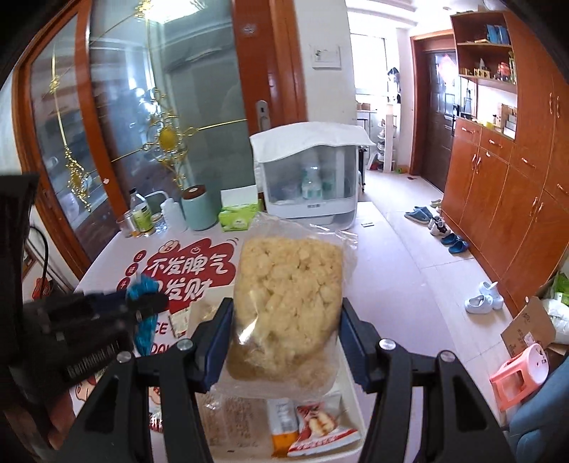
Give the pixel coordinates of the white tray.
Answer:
[350, 385]

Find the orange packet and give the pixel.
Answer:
(283, 427)

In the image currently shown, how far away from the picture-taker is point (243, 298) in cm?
10.5

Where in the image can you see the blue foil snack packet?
[145,336]

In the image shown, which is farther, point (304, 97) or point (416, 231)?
point (416, 231)

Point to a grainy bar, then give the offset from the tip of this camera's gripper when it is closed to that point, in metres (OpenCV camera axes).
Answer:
[235, 417], offset (-0.071, 0.205, 0.099)

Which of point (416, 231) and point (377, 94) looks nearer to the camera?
point (416, 231)

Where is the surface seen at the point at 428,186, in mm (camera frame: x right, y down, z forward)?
(1936, -788, 2397)

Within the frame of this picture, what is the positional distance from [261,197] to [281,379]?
0.65 m

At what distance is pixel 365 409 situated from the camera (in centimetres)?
25.7

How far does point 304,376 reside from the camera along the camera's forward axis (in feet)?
0.32

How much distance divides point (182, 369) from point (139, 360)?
0.92 inches

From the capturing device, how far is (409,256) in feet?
1.67

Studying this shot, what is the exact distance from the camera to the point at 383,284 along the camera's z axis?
0.46 meters

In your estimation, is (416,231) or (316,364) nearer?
(316,364)

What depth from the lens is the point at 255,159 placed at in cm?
46.5

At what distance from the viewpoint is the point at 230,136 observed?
0.64 m

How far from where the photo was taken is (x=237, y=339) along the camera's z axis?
0.328 feet

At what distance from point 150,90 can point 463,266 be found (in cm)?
216.7

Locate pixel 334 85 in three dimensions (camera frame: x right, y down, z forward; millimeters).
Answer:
(148, -475, 510)

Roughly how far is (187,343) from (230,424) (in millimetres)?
261

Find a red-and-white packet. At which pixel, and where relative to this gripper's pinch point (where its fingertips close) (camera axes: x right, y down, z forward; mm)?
[322, 427], offset (47, 202, 77)
